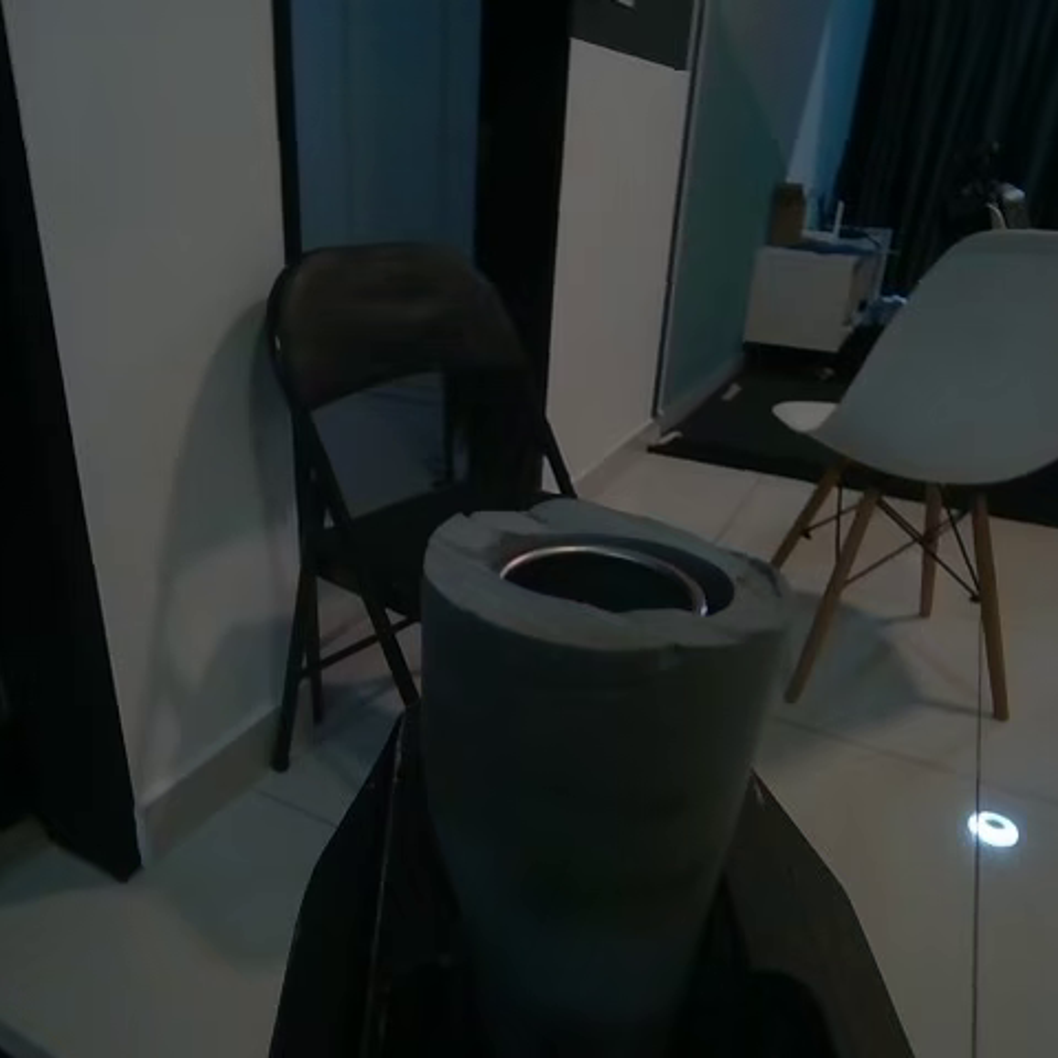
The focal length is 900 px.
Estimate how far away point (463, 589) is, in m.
0.064
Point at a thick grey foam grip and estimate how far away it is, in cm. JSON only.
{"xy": [583, 913], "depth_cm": 6.4}
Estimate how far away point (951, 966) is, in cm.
96.6
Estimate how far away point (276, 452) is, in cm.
113.6
